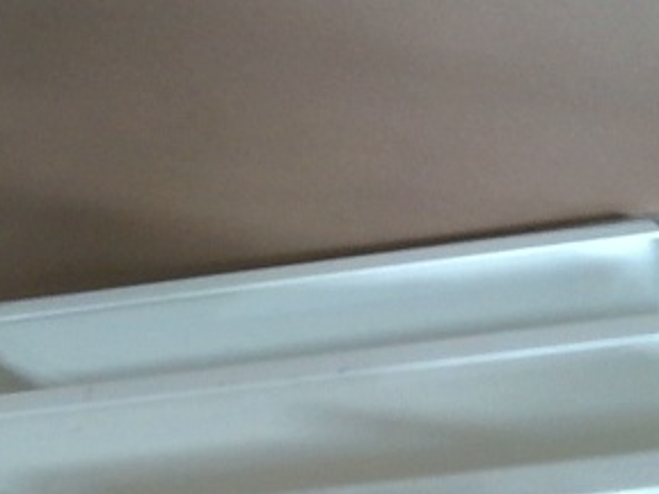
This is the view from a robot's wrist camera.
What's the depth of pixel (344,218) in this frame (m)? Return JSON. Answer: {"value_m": 0.317}
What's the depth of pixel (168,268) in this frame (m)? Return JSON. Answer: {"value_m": 0.321}
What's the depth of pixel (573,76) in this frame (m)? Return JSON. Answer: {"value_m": 0.300}
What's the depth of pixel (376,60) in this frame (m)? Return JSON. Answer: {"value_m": 0.294}
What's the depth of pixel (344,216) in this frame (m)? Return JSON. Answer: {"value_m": 0.316}
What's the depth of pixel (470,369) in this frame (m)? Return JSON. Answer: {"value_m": 0.246}
